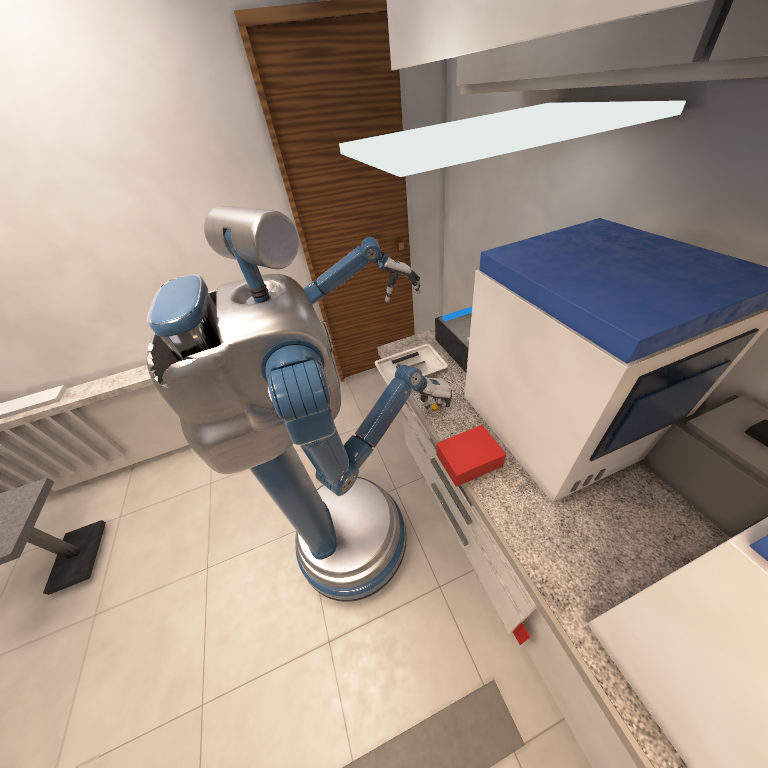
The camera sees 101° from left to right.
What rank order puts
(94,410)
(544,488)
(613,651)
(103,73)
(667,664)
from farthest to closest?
(94,410)
(103,73)
(544,488)
(613,651)
(667,664)

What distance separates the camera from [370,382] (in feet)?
9.287

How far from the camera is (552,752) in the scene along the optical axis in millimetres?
1209

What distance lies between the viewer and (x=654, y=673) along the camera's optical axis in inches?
25.23

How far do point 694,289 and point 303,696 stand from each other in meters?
2.045

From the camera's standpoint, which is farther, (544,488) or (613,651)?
(544,488)

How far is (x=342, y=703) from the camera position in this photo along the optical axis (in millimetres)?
1372

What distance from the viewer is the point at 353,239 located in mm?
2144

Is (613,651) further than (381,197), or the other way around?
(381,197)

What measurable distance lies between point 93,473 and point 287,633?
192.6cm

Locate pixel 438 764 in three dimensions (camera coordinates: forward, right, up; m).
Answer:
(1.215, 0.211, -1.471)

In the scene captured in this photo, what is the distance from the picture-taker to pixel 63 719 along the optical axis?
4.725 ft

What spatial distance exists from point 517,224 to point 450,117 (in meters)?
0.834

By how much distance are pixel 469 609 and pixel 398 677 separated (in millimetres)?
436

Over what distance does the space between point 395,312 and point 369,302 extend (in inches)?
10.31

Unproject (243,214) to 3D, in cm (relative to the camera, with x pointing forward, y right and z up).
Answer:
(65.3, -29.2, 35.2)

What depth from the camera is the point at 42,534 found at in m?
1.760

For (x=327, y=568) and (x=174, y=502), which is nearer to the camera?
(x=327, y=568)

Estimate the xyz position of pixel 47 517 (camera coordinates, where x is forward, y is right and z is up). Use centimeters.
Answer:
(221.4, -237.0, -94.0)

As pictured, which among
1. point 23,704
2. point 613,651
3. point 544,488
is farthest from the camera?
point 23,704

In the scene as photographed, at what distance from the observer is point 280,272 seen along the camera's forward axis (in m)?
2.116

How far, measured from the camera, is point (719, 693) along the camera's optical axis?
1.681ft

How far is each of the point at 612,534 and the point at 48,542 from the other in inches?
108.81
